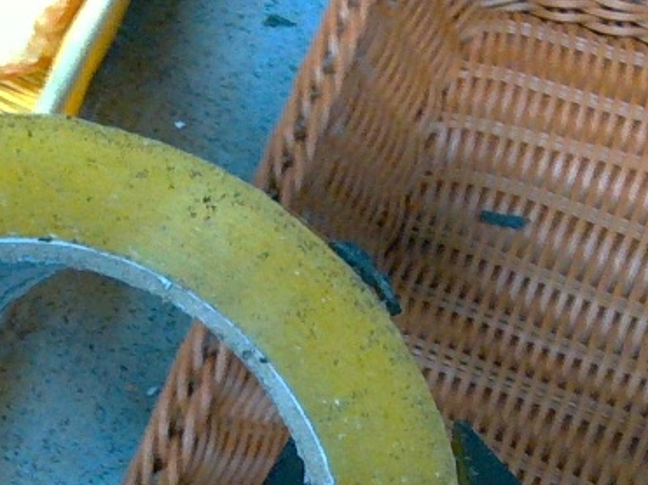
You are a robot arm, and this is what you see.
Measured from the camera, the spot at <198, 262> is 3.2 in away.
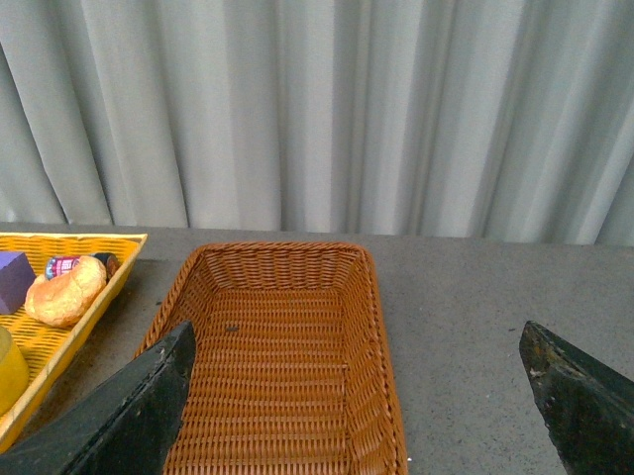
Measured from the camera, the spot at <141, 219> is 28.5 in away.
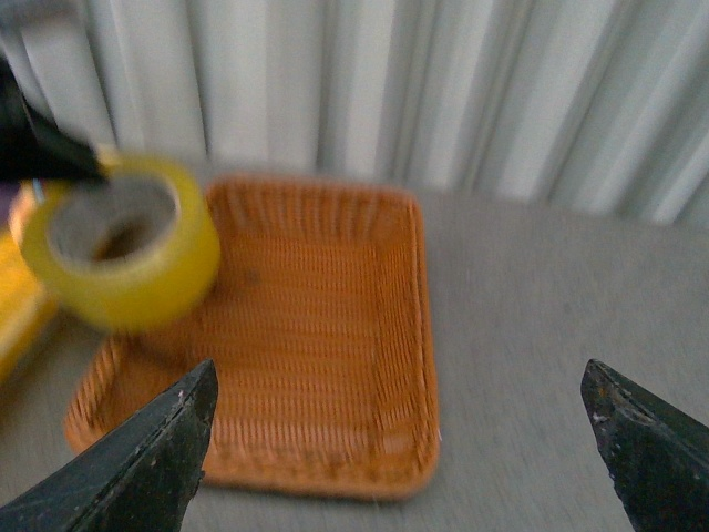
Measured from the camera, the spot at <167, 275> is 10.6 in away.
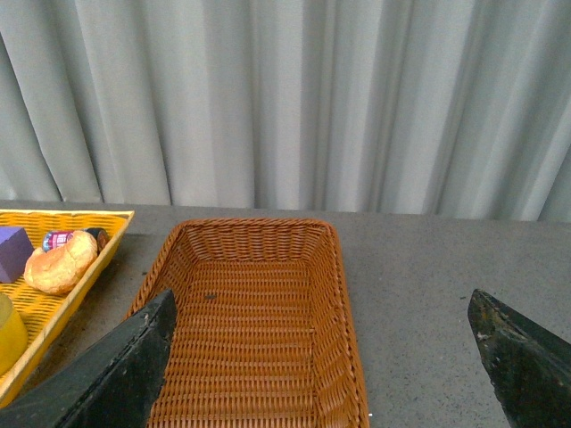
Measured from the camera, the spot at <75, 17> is 22.0 in away.
